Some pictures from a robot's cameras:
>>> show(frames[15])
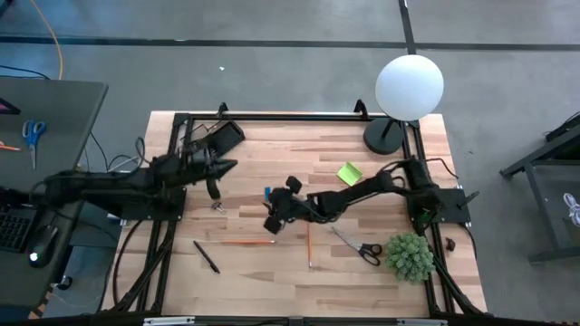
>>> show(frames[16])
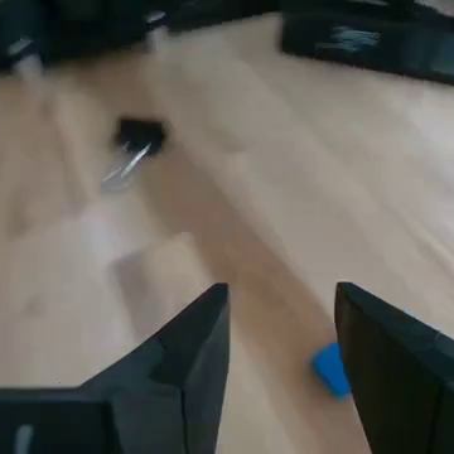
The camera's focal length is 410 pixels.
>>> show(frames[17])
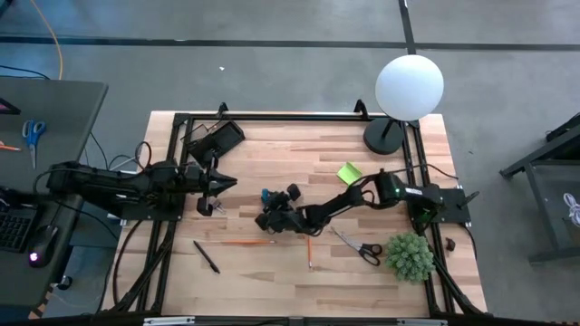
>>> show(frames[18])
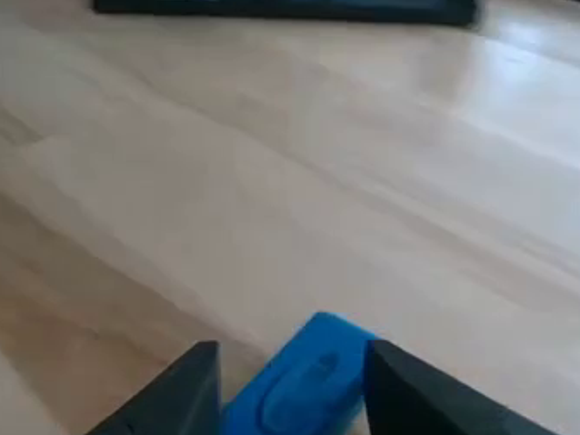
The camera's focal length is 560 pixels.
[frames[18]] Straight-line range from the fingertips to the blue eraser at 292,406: 1.0 centimeters.
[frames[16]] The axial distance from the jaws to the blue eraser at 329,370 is 4.2 centimeters.
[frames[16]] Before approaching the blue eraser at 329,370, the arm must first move 2.2 centimeters right and 5.9 centimeters down.
